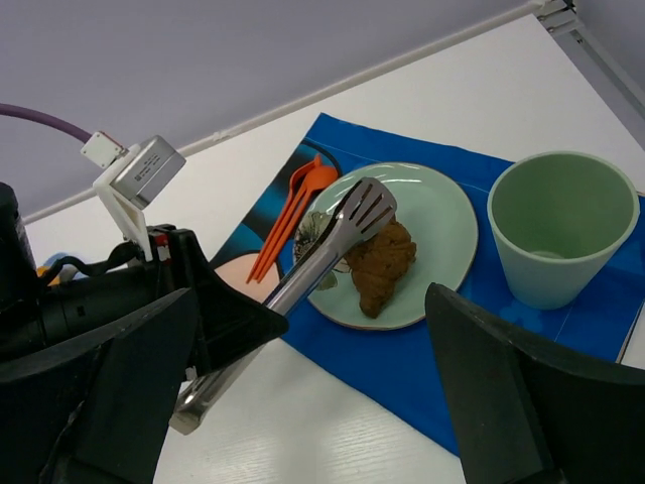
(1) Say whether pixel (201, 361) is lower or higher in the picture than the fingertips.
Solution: Lower.
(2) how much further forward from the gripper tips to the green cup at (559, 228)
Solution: 14.1 cm.
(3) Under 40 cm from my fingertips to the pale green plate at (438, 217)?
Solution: Yes.
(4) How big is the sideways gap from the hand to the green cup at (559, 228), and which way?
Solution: 20.3 cm to the right.
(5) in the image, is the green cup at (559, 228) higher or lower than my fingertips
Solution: Higher.
